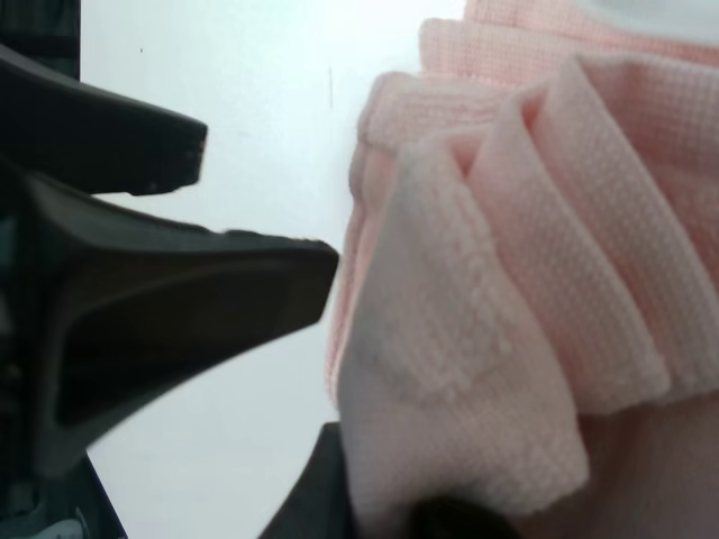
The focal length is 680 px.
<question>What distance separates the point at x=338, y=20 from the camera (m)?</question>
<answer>Estimated at 0.20 m.</answer>
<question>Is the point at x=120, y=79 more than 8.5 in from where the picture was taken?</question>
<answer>Yes</answer>
